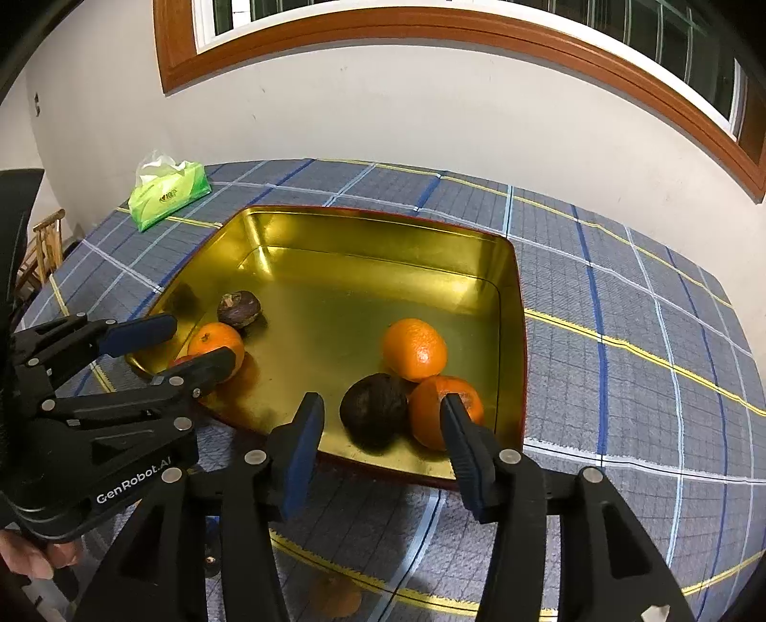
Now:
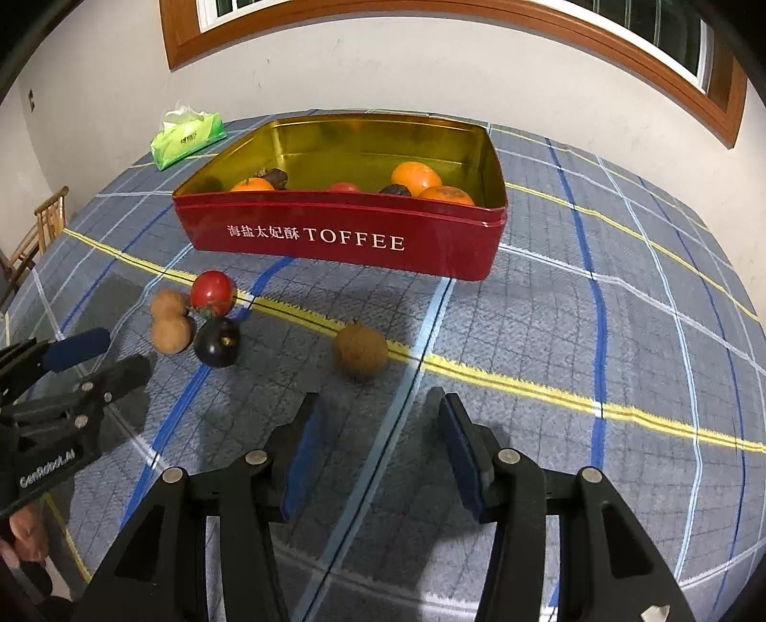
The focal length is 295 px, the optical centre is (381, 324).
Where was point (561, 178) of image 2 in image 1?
[592, 280]
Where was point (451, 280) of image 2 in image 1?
[439, 501]
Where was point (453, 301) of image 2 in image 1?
[436, 530]
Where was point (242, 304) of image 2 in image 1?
hidden
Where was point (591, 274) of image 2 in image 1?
[603, 456]
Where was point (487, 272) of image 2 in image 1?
hidden
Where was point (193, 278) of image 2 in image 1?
hidden
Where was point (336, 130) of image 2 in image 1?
[322, 224]
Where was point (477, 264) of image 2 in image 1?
hidden
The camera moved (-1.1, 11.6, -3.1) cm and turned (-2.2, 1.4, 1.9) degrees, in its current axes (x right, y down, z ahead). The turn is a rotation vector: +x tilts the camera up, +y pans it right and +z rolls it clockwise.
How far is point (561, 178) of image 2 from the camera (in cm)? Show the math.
Same point in image 1: (592, 280)
Lens distortion: too large to triangulate
Depth ≈ 27.7 cm
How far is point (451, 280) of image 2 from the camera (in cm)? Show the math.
Same point in image 1: (439, 501)
Lens distortion: too large to triangulate
Depth ≈ 17.2 cm
